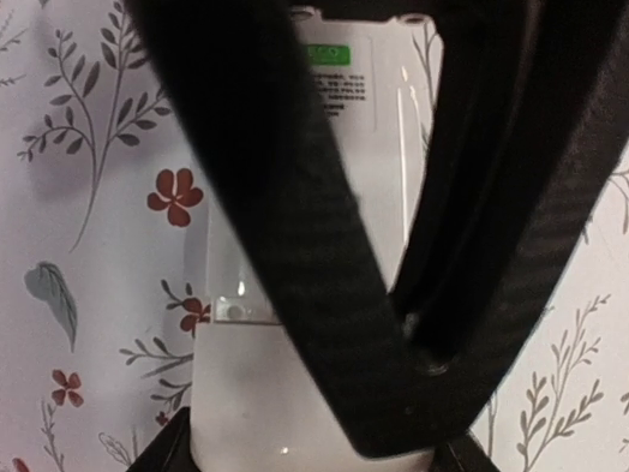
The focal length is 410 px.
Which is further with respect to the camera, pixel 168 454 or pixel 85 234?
pixel 85 234

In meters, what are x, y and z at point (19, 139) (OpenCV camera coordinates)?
(-0.100, -0.032, 0.112)

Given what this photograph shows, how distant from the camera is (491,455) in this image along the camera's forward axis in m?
0.109

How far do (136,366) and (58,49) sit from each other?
0.112 m

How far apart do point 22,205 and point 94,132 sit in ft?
0.113

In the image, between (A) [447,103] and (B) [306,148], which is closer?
(B) [306,148]

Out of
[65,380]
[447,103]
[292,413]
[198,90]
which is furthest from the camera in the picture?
[65,380]

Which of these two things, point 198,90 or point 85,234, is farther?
point 85,234

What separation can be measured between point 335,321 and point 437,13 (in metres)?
0.050

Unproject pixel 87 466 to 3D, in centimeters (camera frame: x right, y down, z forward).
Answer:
(-7.0, 7.2, 10.0)

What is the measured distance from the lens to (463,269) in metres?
0.042

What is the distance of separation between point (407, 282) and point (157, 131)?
0.093 m

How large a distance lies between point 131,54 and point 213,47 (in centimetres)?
12.0

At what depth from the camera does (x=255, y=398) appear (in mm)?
83

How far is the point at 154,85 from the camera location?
0.117 meters

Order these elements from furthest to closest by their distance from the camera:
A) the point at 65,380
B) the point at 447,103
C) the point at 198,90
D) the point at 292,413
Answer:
the point at 65,380 → the point at 292,413 → the point at 447,103 → the point at 198,90

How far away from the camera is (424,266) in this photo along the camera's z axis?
52 millimetres

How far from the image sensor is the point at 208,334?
0.088m

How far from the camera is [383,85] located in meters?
0.103

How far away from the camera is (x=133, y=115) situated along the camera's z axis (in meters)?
0.116

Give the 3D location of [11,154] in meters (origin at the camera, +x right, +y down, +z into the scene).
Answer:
(-0.103, -0.027, 0.111)

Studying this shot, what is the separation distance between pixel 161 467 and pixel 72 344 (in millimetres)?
59

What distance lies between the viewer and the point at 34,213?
109 millimetres
